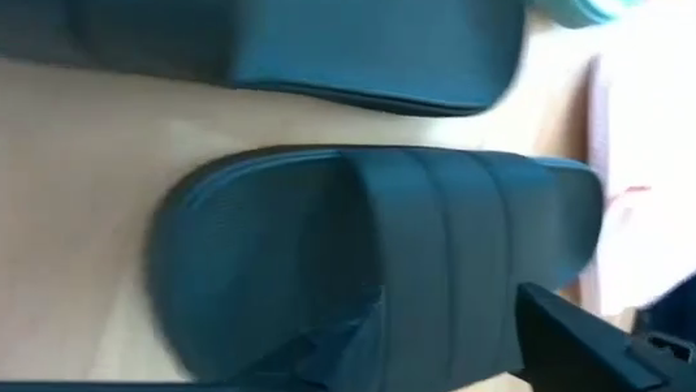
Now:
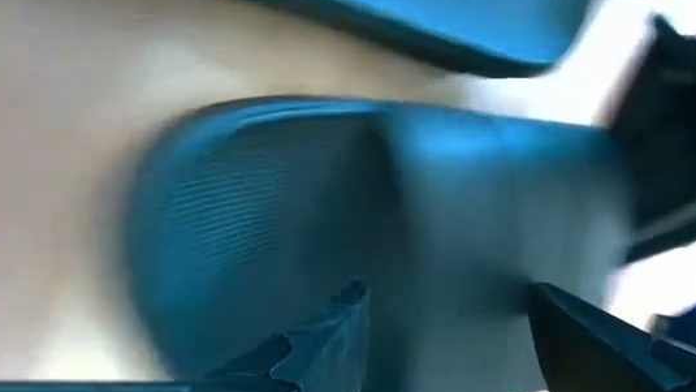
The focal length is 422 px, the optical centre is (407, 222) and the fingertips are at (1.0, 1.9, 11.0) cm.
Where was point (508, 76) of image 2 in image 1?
[454, 115]
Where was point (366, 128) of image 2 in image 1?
[337, 169]
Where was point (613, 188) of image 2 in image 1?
[545, 199]
